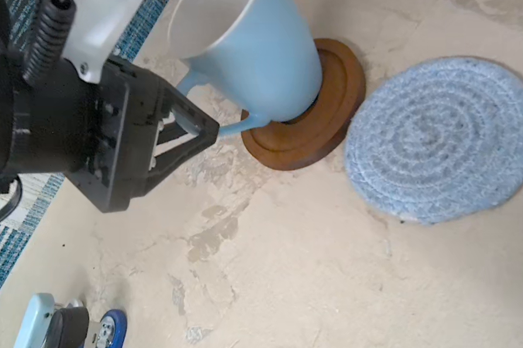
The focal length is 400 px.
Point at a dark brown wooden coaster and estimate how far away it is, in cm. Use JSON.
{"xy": [330, 109], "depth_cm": 29.6}
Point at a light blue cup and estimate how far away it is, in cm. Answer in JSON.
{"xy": [245, 36], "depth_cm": 24.0}
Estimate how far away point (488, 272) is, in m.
0.20
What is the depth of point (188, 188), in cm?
38.7
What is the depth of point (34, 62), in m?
0.17
